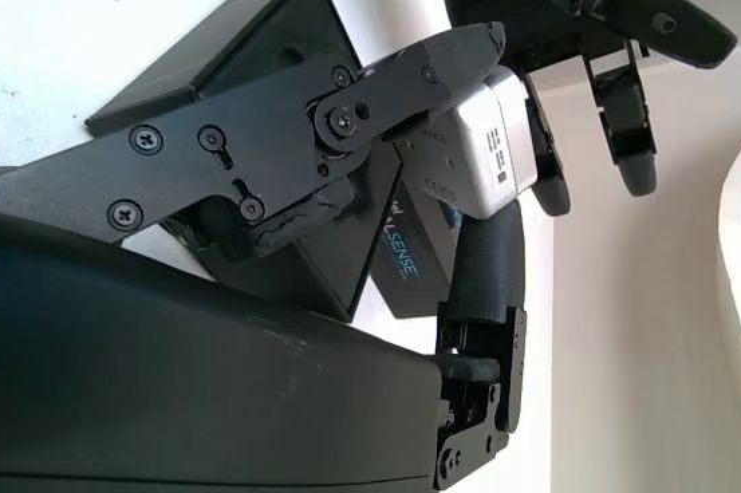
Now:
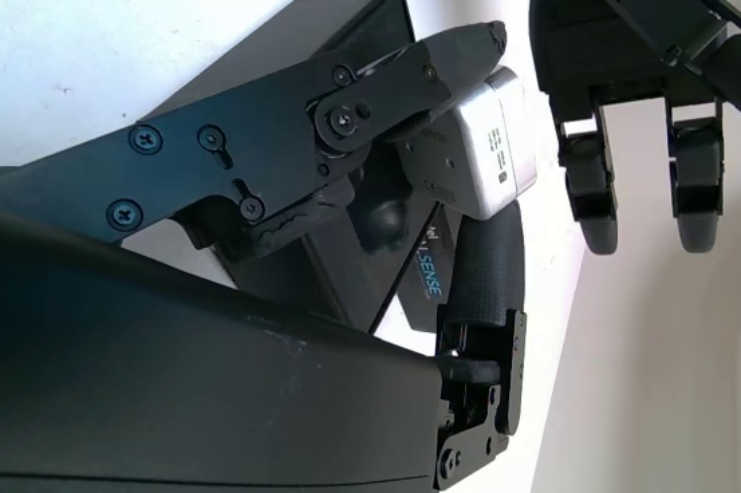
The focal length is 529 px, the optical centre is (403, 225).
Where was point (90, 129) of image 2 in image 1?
[43, 129]
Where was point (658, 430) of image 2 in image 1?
[659, 396]
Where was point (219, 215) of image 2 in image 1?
on the gripper
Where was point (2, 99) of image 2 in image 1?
out of view
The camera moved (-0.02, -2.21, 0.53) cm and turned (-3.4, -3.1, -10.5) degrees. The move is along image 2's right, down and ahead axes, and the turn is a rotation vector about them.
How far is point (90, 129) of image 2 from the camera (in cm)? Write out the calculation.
Match in image 1: (43, 129)
Lens distortion: small
With the camera's turn undone = (43, 129) rotated by (3.4, 3.1, 10.5) degrees = (104, 39)
Disparity in y = 39 − 129 = -90 px
Pixels from centre = 39 − 225 = -186 px
Depth = (focal length × move down − pixels from centre × move ahead) ÷ disparity = (529 × (-2.21) − (-186) × 0.53) ÷ (-90) = (-1169.09 − (-98.58)) ÷ (-90) = -1070.51 ÷ (-90) = 11.9 cm
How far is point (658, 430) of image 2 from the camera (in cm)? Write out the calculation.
Match in image 1: (659, 396)
Lens distortion: small
With the camera's turn undone = (659, 396) rotated by (3.4, 3.1, 10.5) degrees = (656, 412)
Disparity in y = 412 − 430 = -18 px
Pixels from centre = 412 − 225 = 187 px
Depth = (focal length × move down − pixels from centre × move ahead) ÷ disparity = (529 × (-2.21) − 187 × 0.53) ÷ (-18) = (-1169.09 − 99.11) ÷ (-18) = -1268.2 ÷ (-18) = 70.5 cm
